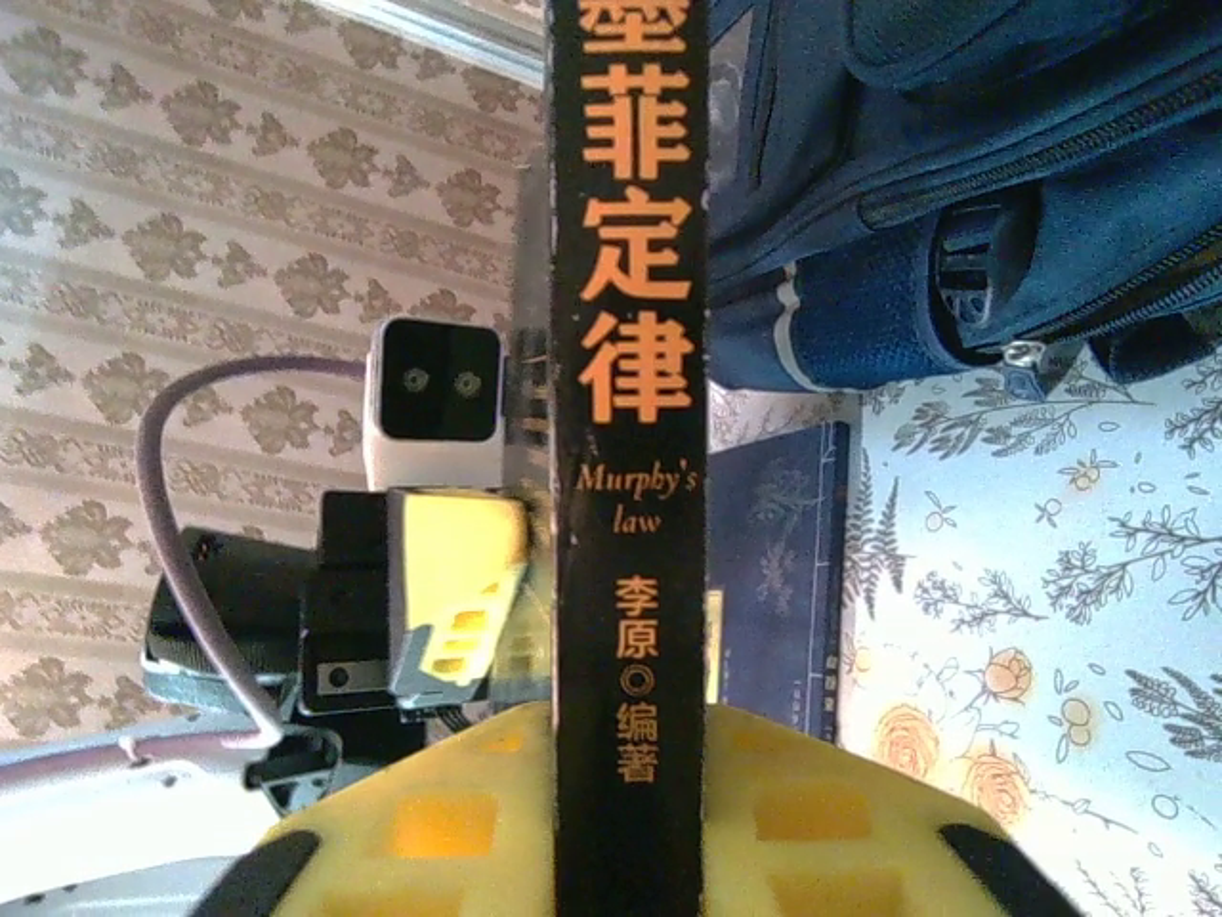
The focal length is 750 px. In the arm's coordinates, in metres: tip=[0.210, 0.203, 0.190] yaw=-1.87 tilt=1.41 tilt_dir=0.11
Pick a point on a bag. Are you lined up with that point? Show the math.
Bag: pixel (957, 186)
Going straight down, the gripper lands: right of the image
Error right in the image ≈ 0.021 m, after correcting for the viewing angle (in raw pixels, the point is left of the landing spot)
Error up in the image ≈ 0.155 m
Image right, in the arm's axes = (cos(yaw), sin(yaw)) = (cos(-1.87), sin(-1.87)) = (-0.295, -0.956)
Image up, in the arm's axes = (-sin(yaw), cos(yaw)) = (0.956, -0.295)
Move = error right × image right + error up × image up = 0.021 × (-0.295, -0.956) + 0.155 × (0.956, -0.295) = (0.142, -0.066) m
New position = tip + move = (0.210, 0.203) + (0.142, -0.066) = (0.352, 0.137) m
Length of the move = √(0.142² + (-0.066)²) = 0.157 m
Lined up (within 0.02 m)? 0.157 ≥ 0.02, so no
